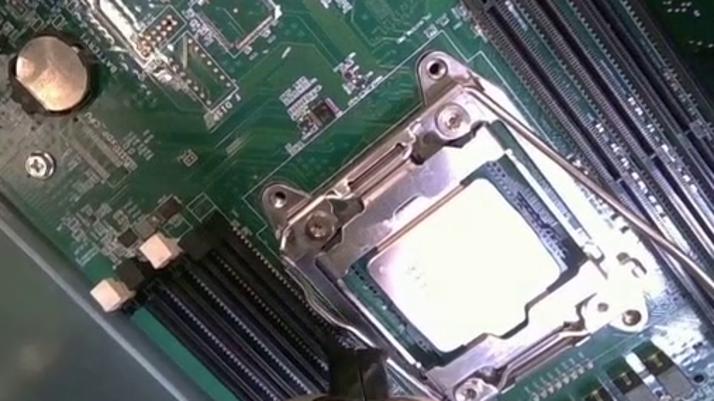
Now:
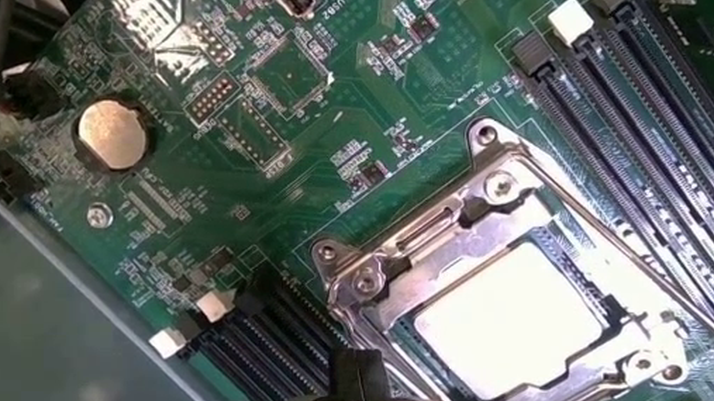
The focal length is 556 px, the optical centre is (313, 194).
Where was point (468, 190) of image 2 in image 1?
[419, 125]
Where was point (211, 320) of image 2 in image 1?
[156, 266]
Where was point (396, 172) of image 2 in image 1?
[347, 110]
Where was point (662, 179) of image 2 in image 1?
[613, 112]
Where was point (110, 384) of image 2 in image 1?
[49, 344]
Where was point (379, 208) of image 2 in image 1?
[330, 150]
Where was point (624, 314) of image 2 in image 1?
[581, 255]
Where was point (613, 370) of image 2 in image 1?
[573, 318]
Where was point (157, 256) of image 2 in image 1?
[101, 209]
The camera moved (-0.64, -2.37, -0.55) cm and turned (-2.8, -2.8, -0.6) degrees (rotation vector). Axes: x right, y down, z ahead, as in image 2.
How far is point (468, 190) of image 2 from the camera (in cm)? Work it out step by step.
Match in image 1: (419, 125)
Lens distortion: small
Corrected for the turn = (419, 125) rotated by (2.8, 2.8, 0.6) degrees = (449, 98)
Shift in y = 98 - 190 = -92 px
Pixels from centre = 98 - 194 = -96 px
Depth = (focal length · move down - pixels from centre · move ahead) / shift = (556 · (-2.37) - (-96) · (-0.55)) / (-92) = (-1317.72 - 52.8) / (-92) = -1370.52 / (-92) = 14.9 cm
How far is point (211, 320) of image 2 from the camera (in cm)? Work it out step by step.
Match in image 1: (156, 266)
Lens distortion: small
Corrected for the turn = (156, 266) rotated by (2.8, 2.8, 0.6) degrees = (185, 236)
Shift in y = 236 - 320 = -84 px
Pixels from centre = 236 - 194 = 42 px
Depth = (focal length · move down - pixels from centre · move ahead) / shift = (556 · (-2.37) - 42 · (-0.55)) / (-84) = (-1317.72 - (-23.1)) / (-84) = -1294.62 / (-84) = 15.4 cm
